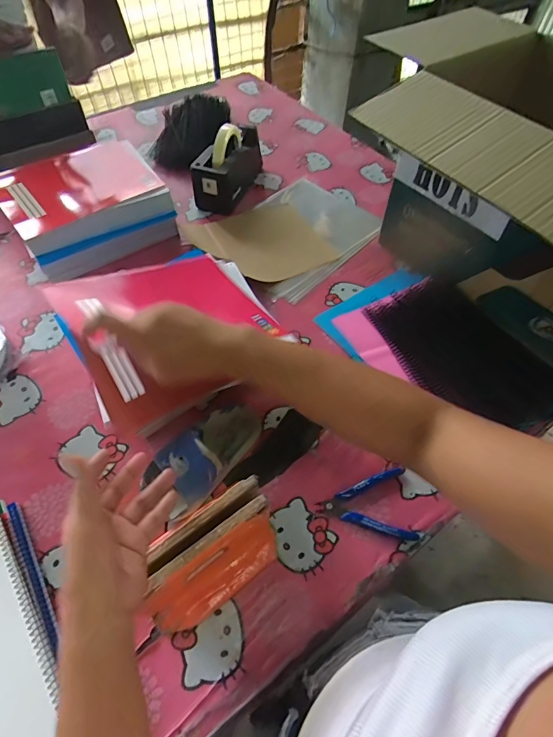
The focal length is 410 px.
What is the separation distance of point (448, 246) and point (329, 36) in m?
1.725

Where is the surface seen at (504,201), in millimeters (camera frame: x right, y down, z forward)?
(291, -213, 522)

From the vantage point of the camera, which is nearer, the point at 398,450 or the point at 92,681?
the point at 92,681

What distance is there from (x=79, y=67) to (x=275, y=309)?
0.752 m

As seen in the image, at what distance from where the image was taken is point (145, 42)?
1.579 meters

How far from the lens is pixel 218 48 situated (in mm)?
1797

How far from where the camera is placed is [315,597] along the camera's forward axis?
46.4cm

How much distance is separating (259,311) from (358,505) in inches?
11.74

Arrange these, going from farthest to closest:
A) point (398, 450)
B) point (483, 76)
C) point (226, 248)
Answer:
point (226, 248), point (483, 76), point (398, 450)

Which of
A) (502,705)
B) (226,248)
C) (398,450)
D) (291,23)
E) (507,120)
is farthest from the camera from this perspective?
(291,23)

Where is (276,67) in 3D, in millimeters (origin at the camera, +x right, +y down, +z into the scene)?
(-2, -1548, 2107)

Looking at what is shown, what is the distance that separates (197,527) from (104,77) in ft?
6.004

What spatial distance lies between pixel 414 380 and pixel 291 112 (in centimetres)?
90.1

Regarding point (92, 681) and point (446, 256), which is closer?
point (92, 681)

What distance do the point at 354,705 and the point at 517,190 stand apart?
0.541m

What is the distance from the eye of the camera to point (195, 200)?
84.8 cm

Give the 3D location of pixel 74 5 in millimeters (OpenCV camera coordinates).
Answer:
(-521, -936, 1059)

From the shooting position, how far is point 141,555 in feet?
1.142

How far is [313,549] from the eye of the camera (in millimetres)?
492

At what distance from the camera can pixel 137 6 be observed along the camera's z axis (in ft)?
4.899

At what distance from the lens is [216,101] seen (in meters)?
1.079

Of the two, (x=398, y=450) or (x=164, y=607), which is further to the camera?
(x=164, y=607)

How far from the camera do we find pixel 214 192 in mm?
806
